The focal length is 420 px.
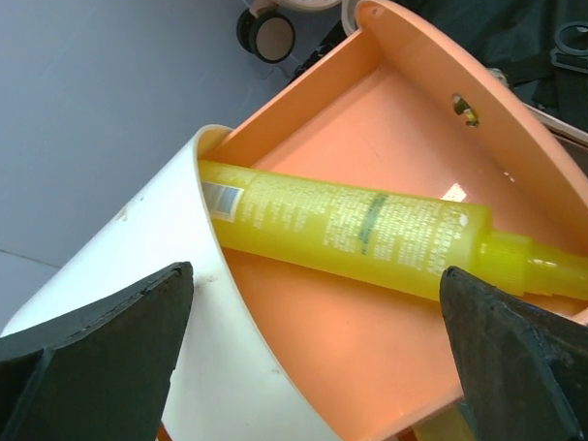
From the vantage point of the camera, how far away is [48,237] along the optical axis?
1.737ft

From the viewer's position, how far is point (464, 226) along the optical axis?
0.16 m

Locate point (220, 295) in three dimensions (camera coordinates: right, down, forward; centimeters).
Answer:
(-2.5, 2.6, 14.8)

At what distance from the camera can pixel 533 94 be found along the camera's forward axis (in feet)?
1.16

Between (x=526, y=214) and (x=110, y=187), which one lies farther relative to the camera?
(x=110, y=187)

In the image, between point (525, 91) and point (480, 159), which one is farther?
point (525, 91)

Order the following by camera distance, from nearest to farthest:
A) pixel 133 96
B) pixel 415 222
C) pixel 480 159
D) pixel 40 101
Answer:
pixel 415 222
pixel 480 159
pixel 40 101
pixel 133 96

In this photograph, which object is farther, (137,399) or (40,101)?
(40,101)

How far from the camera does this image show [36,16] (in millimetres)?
416

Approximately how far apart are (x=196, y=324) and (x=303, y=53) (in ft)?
1.54

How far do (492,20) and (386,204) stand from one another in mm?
339

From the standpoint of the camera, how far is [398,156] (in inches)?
8.54

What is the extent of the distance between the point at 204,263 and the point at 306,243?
0.168ft

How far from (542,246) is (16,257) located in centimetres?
56.4

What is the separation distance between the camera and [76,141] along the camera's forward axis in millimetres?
489

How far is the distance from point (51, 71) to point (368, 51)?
0.36m

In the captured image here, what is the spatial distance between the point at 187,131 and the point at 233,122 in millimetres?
64

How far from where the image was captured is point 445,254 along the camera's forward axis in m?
0.16

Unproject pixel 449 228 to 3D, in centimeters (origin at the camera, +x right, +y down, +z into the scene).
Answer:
(6.1, 0.3, 15.8)

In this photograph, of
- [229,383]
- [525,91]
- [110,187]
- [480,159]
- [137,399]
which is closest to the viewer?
[137,399]

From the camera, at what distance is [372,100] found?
0.24 meters

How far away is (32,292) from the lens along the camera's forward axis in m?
0.55

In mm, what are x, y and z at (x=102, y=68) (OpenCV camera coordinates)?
(-207, -165, 466)
